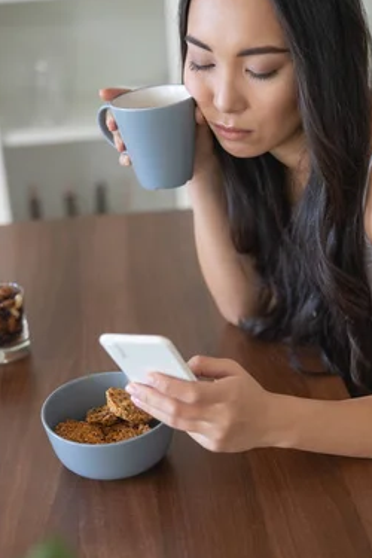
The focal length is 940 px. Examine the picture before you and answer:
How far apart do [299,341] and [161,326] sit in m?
0.18

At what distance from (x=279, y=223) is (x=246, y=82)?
0.29 m

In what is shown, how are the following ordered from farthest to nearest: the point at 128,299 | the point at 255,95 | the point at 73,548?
the point at 128,299, the point at 255,95, the point at 73,548

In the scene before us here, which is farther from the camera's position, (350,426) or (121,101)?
(121,101)

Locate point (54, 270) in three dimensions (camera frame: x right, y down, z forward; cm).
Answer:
(-20, -1, 144)

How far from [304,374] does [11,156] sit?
2.02m

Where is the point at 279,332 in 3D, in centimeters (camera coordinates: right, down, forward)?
(12, 7, 122)

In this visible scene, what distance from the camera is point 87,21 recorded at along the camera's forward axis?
288 centimetres

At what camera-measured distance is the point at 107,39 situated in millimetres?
2913

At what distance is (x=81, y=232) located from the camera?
5.16 feet

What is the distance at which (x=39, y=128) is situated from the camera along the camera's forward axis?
2824 millimetres

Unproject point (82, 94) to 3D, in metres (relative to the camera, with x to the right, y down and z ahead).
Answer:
(-0.32, -0.57, 2.92)

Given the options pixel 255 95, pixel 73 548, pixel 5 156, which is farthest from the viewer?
pixel 5 156

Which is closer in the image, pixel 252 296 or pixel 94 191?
pixel 252 296

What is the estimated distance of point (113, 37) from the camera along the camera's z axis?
9.56ft

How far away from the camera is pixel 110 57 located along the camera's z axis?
115 inches

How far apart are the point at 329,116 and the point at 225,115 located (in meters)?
0.12

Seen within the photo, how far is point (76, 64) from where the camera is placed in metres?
2.92

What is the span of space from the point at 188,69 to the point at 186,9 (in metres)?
0.07

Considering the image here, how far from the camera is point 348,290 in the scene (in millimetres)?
1206

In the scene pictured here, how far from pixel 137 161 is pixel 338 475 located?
0.47m

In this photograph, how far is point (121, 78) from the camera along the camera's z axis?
2.95m

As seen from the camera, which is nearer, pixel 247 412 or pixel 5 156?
pixel 247 412
